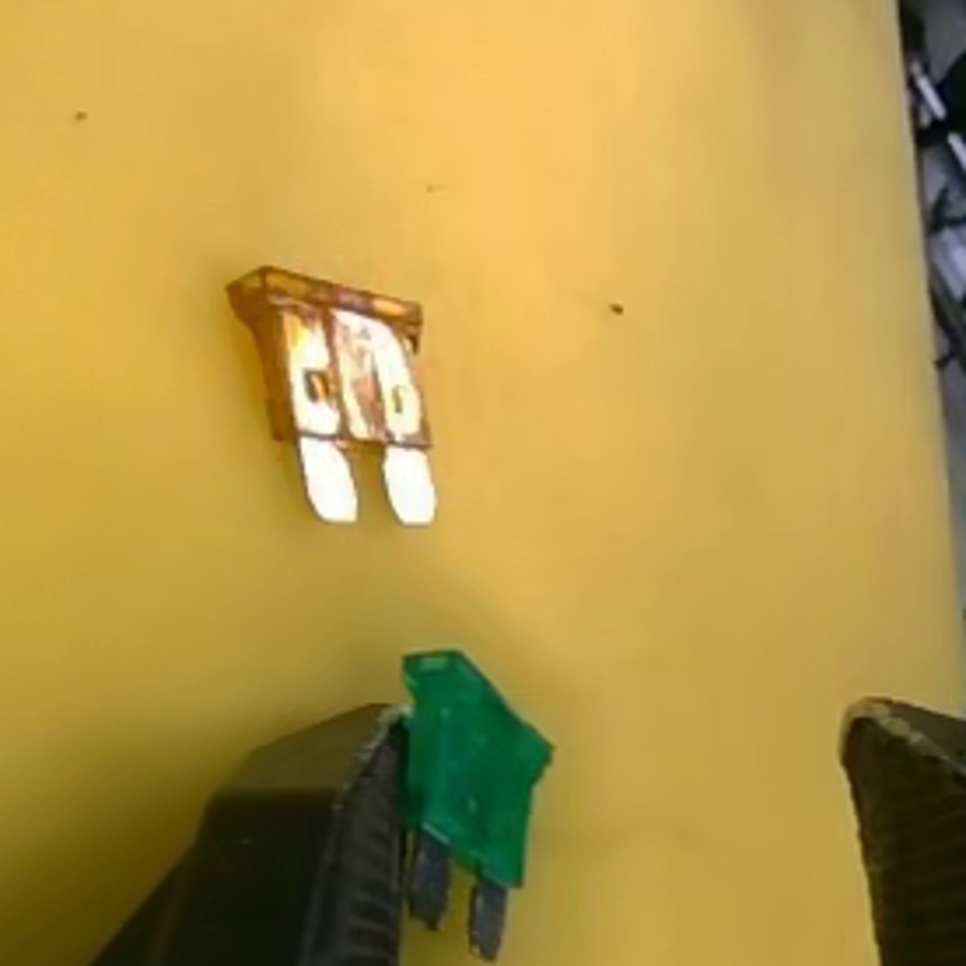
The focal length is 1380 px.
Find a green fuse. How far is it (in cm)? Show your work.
Pixel: (481, 761)
Edges: (477, 669), (481, 952)
Span in the image = sqrt((481 - 477)^2 + (952 - 669)^2) = 283 px
Real span: about 2.1 cm
Distance = focal length * real span / span in the image = 1380 * 2.1 / 283 = 10.2 cm
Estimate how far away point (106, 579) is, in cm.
8.6
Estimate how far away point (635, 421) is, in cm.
14.3
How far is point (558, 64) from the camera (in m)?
0.156
